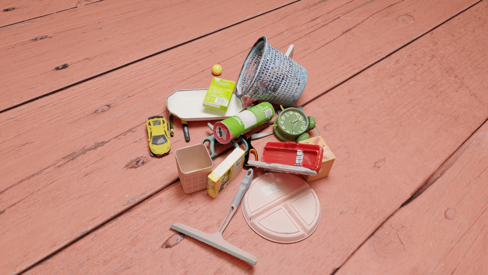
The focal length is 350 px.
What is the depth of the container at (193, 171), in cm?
99.3
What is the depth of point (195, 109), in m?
1.20
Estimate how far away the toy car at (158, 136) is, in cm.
111.5
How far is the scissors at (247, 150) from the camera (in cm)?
114.6
